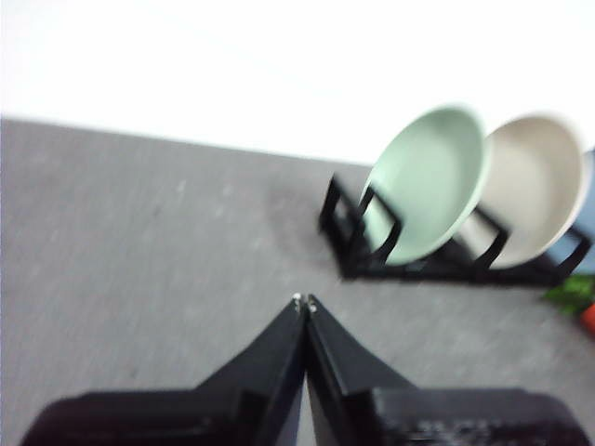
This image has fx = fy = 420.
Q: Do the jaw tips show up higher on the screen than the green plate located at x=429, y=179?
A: no
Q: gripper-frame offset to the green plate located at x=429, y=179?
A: 6.2 in right, 2.5 in down, 15.8 in forward
